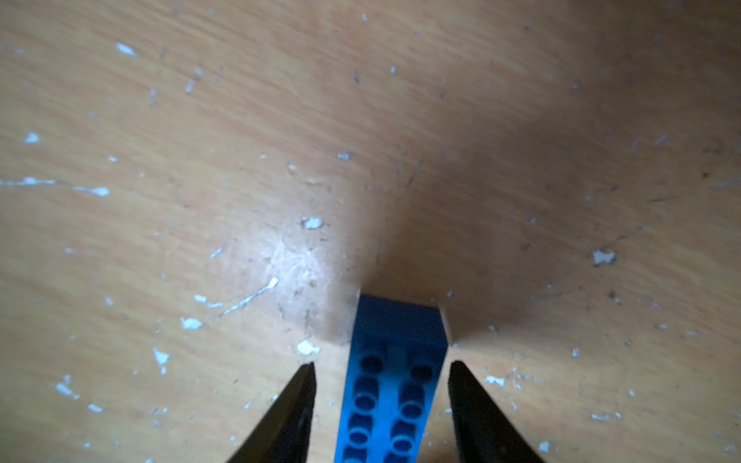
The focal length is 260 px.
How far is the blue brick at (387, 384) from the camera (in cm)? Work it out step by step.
Actual size: about 3.0 cm
Endpoints: (346, 378), (434, 392)
Size in pixels = sqrt((434 - 346)^2 + (392 - 378)^2) = 89 px
Distance from the camera = focal length * actual size / size in pixels = 260 * 3.0 / 89 = 8.8 cm
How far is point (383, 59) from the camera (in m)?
0.074
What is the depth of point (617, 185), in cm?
8.2
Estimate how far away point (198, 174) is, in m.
0.087
